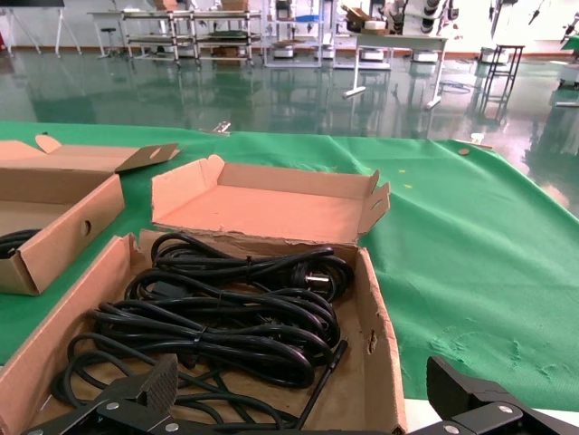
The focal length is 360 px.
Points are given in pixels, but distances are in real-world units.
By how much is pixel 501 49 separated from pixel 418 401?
4617mm

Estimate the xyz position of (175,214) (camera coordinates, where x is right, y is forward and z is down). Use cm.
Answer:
(-13.9, 42.7, -0.6)

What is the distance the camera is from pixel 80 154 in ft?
2.118

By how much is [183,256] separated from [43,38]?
6798 mm

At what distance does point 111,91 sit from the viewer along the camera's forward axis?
3.914 m

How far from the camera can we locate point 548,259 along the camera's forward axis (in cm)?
38.5

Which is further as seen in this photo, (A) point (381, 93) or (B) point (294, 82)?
(B) point (294, 82)

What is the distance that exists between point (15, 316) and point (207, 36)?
5.264 metres

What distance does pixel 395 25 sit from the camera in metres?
2.760

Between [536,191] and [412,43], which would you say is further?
[412,43]

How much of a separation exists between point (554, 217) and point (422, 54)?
4.497m

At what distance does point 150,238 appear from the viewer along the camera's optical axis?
0.374 m

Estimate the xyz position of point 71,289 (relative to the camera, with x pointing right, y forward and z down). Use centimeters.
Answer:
(-17.5, 27.9, 5.6)

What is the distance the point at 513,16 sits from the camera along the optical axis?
3870 mm

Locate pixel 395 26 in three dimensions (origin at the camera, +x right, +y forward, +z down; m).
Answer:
(0.820, 2.763, -1.511)

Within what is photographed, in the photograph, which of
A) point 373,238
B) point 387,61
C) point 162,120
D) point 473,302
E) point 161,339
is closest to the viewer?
point 161,339

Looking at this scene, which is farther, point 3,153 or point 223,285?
point 3,153

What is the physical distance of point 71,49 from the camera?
542.1cm

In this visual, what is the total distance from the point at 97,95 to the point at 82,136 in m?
3.680

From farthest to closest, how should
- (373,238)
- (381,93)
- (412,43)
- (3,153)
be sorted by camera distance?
1. (381,93)
2. (412,43)
3. (3,153)
4. (373,238)

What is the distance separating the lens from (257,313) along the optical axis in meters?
0.292

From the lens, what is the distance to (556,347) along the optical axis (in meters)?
0.285

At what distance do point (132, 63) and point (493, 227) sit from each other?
5716 millimetres
